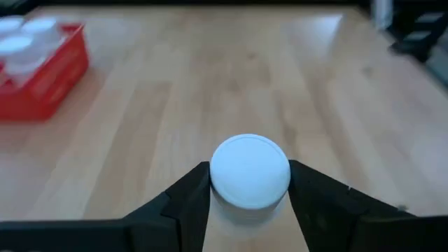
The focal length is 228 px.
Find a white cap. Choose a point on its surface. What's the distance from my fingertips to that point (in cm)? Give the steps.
Where the fingertips would meet: pixel (246, 168), depth ~ 11.0 cm
White cap: pixel (250, 183), depth ~ 9.2 cm
Forward = object depth - fingertip depth = 9.2 - 11.0 = -1.8 cm
Right of the fingertips ~ 0.0 cm
Down from the fingertips ~ 0.3 cm
Distance = sqrt(forward**2 + right**2 + down**2) = sqrt((-1.8)**2 + 0.0**2 + 0.3**2) = 1.8 cm
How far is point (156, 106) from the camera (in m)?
0.28
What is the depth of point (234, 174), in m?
0.09
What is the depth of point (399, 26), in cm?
52.7
